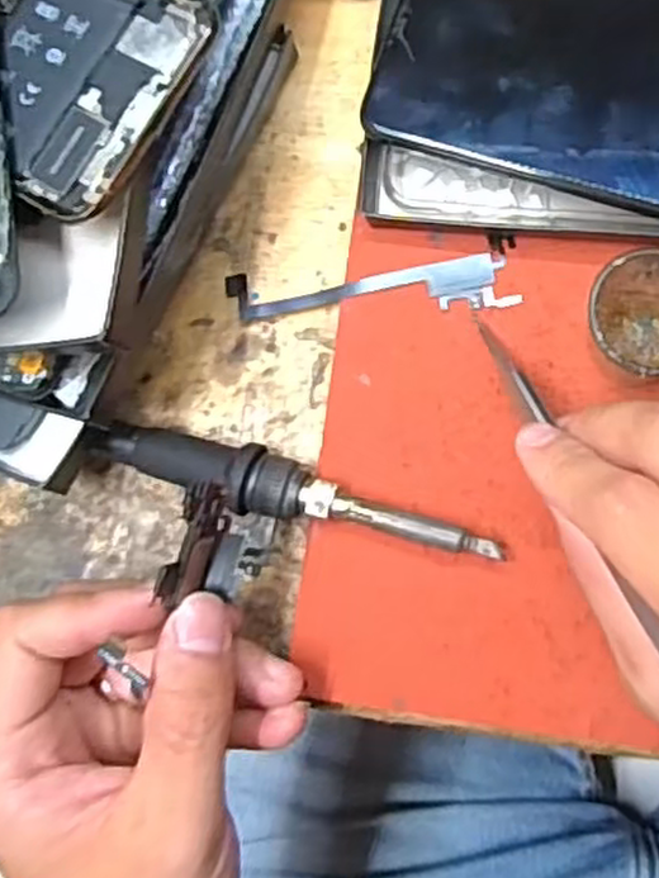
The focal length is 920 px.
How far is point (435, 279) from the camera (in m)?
0.32
